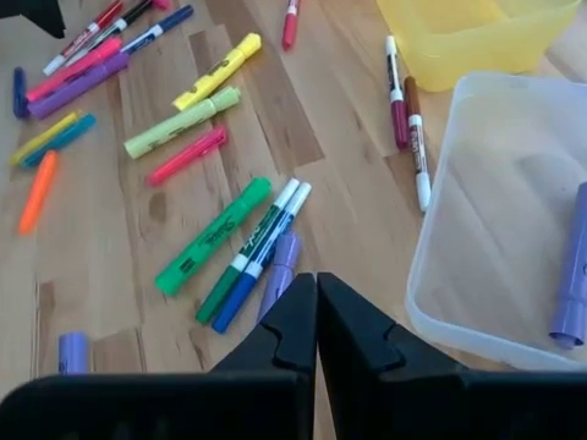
> Which one's nearer, the spot at (405, 49) or the purple marker at (577, 263)?
The purple marker at (577, 263).
> What's the camera depth reading for the spot at (472, 133)? Roughly is fine.
33 cm.
> How far is the spot at (148, 331) from me, looking through this camera? Roughly is fine.
29 cm.
> depth from camera for the spot at (473, 212)
Roughly is fine.
30 cm.
> What depth does the camera see the spot at (476, 197) at? Roughly is fine.
31 cm.
> At what distance from the camera does the spot at (142, 282) appear? Roughly is fine.
31 cm.
